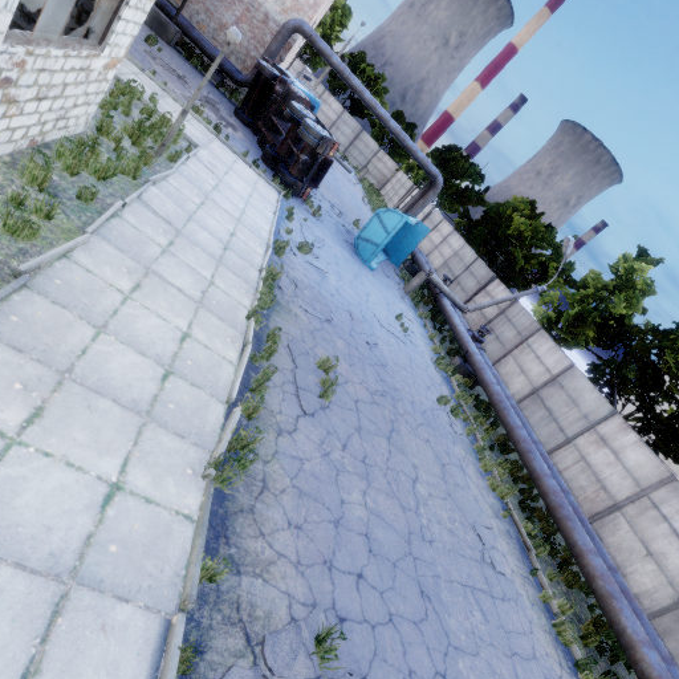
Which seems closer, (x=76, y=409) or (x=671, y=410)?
(x=76, y=409)

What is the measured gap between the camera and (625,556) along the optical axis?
1243cm

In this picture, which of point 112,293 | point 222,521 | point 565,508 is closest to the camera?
point 222,521

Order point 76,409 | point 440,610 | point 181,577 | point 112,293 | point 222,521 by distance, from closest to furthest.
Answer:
point 181,577 < point 76,409 < point 222,521 < point 112,293 < point 440,610

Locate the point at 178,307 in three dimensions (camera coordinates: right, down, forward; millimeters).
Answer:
(-2725, -540, 7128)

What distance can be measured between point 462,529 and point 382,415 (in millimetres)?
2981

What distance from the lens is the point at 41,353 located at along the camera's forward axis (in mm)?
4673

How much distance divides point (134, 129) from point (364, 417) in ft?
28.5

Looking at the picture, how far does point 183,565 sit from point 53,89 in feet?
23.7

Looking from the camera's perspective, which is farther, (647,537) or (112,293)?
(647,537)

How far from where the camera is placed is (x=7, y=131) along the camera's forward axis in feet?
20.4

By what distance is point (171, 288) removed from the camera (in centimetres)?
736

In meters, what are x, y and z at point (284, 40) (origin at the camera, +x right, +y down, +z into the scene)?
(-2.86, -15.38, 22.38)

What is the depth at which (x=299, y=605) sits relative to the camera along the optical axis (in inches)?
191

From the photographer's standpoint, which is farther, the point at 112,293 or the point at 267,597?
the point at 112,293

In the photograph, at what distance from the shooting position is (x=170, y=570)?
4.06 meters

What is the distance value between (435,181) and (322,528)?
24.7 m

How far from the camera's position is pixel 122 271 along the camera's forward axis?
22.0ft

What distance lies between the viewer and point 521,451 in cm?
1349

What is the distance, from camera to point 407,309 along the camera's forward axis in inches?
793

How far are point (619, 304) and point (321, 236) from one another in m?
18.9

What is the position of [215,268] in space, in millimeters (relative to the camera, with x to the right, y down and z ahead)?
(-2643, -1497, 9025)

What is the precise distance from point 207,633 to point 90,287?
4660 millimetres
